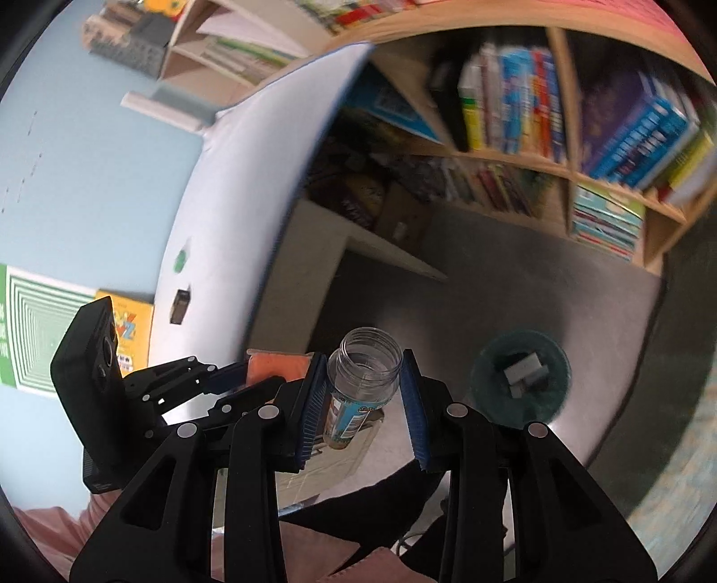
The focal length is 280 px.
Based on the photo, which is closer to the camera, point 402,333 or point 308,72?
point 308,72

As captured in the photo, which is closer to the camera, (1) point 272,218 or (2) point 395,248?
(1) point 272,218

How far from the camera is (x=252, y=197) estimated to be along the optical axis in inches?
12.92

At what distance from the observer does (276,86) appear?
1.331 feet

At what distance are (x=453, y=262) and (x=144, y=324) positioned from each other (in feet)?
3.658

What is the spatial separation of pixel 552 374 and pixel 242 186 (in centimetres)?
83.4

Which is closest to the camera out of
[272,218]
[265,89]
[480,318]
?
[272,218]

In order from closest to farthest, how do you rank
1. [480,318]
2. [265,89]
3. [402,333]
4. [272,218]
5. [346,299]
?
[272,218] → [265,89] → [480,318] → [402,333] → [346,299]

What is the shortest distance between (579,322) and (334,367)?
838 millimetres

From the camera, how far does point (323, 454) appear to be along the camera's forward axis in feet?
2.352

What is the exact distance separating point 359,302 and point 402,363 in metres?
1.054

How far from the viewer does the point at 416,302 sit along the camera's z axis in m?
1.000

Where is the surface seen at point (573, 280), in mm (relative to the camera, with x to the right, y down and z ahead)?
(644, -39, 658)

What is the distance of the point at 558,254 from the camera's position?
70.0cm

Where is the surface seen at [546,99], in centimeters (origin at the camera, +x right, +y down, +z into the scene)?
(28.9, -30.5, 27.5)

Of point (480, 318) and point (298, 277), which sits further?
point (480, 318)

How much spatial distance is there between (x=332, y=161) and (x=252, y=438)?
3.116 ft

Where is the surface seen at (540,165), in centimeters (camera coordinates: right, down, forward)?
(36.6, -26.4, 43.1)

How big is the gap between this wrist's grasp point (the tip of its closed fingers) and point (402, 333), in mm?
903

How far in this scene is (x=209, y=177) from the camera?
51.8 cm

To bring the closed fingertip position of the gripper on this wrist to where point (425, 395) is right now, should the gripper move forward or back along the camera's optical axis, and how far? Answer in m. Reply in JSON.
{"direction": "back", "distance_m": 0.045}

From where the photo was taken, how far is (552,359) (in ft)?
1.861

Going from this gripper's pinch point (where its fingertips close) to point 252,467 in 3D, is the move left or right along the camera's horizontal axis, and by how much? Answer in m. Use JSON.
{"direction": "left", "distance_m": 0.027}

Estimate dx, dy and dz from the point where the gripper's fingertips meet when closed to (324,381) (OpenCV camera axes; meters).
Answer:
(-0.017, 0.001, -0.019)

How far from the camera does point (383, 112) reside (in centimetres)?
53.3

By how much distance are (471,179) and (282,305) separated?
0.604 m

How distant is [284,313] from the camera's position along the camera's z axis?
42.0 cm
